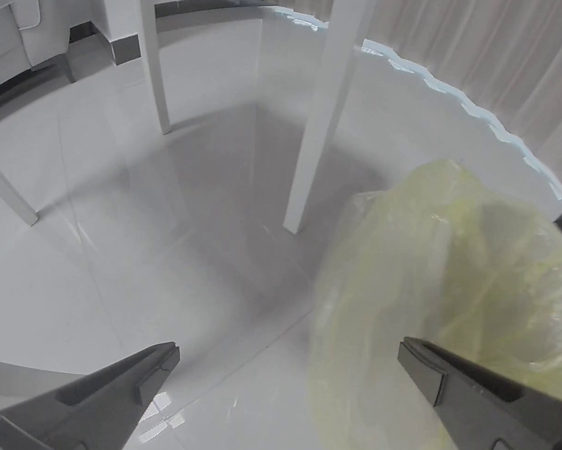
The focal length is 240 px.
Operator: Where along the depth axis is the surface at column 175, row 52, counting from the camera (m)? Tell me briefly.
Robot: 0.773 m or so.
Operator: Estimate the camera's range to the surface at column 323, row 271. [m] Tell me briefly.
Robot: Maybe 0.364 m.
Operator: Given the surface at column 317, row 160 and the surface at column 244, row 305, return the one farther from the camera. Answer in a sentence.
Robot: I think the surface at column 244, row 305.
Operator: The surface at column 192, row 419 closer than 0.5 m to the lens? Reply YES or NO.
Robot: YES.
